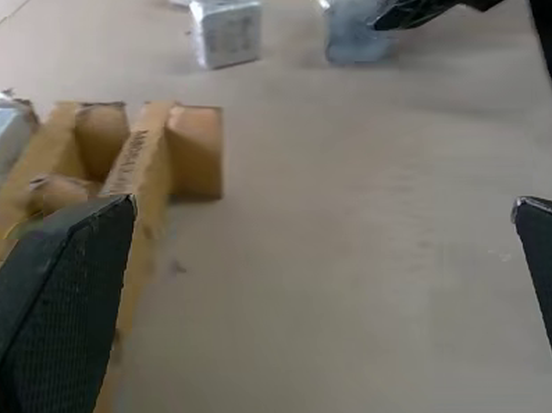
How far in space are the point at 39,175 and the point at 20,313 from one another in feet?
0.569

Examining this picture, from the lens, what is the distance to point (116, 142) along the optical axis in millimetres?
248

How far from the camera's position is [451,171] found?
27.3 cm

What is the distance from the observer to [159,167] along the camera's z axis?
0.794ft

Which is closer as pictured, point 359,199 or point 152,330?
point 152,330

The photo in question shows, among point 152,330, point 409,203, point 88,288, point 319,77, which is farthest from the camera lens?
point 319,77

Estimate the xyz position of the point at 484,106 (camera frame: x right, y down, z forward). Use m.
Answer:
(0.118, -0.057, 0.309)

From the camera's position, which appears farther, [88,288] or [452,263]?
[452,263]

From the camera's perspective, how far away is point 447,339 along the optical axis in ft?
0.684

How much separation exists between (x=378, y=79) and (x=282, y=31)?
8.5 cm

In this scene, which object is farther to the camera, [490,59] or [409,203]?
[490,59]

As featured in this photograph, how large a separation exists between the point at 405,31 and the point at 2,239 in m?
0.286

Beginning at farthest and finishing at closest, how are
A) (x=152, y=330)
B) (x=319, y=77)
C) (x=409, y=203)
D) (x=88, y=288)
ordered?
(x=319, y=77) → (x=409, y=203) → (x=152, y=330) → (x=88, y=288)

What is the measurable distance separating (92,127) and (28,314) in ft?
0.652

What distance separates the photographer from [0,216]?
208mm

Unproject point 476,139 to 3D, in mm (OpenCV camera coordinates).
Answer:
(106, -35, 290)

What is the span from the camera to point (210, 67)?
344mm

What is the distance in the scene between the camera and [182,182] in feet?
0.869

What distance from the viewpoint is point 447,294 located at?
223 mm

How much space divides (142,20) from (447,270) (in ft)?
0.929

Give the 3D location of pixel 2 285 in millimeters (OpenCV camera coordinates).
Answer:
(-34, 10, 68)

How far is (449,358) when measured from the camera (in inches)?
8.00
